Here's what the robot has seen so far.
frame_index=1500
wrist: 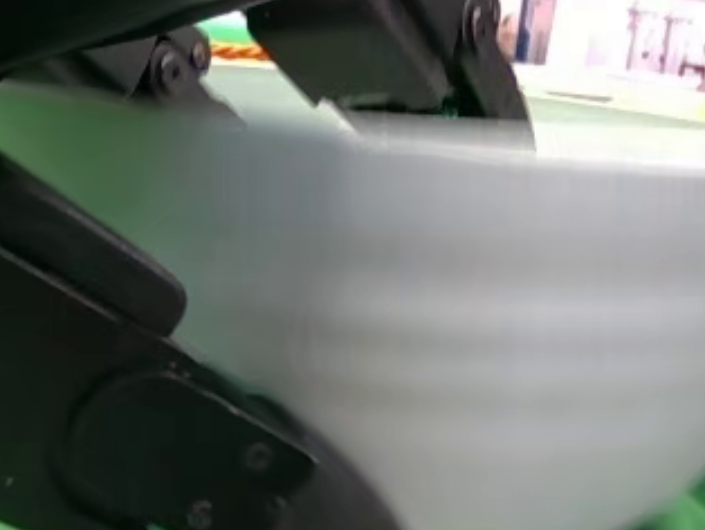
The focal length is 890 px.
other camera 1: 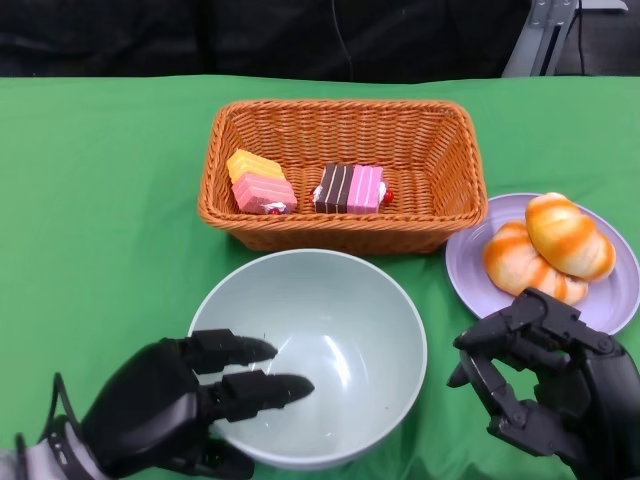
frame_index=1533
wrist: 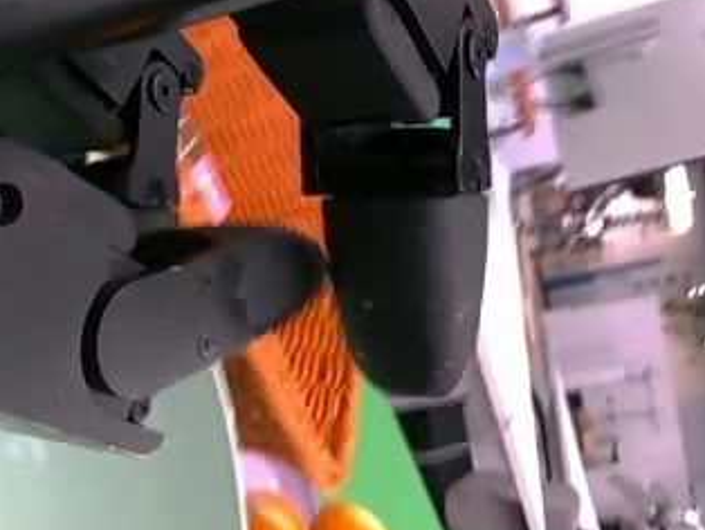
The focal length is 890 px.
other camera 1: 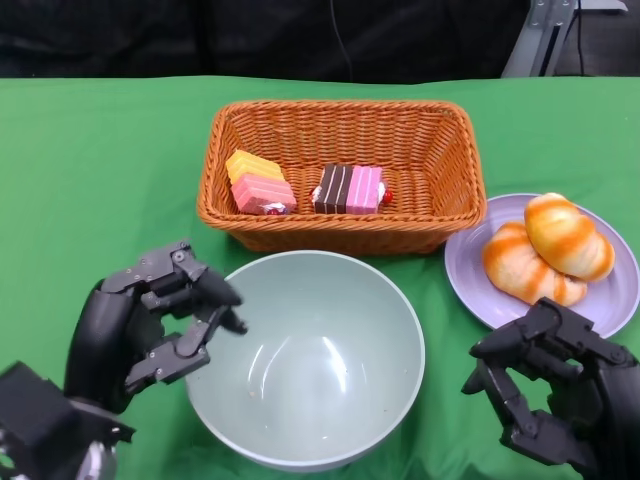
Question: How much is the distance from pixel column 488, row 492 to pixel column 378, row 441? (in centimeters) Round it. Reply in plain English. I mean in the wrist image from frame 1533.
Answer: Roughly 116 cm.

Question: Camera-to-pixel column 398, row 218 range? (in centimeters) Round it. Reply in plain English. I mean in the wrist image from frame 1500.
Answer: The camera is 10 cm from pixel column 398, row 218.

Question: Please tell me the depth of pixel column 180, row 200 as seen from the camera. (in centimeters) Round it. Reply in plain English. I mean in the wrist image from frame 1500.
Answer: Somewhere near 10 cm.

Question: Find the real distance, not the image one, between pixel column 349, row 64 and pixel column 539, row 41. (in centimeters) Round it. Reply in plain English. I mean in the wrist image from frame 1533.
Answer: Approximately 163 cm.

